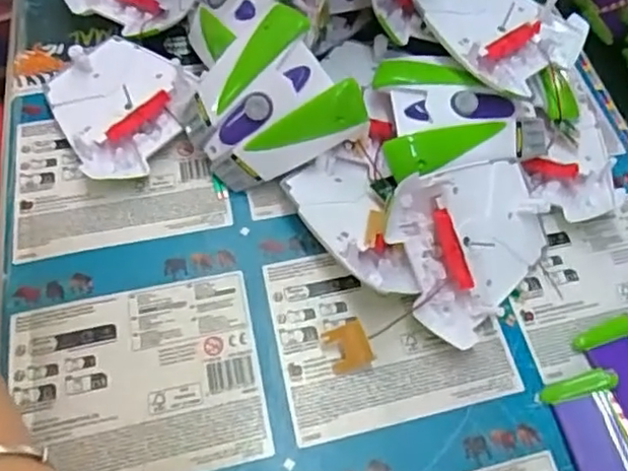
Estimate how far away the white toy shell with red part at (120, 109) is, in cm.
44.1
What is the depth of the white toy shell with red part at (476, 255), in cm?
38.2
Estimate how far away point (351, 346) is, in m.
0.36
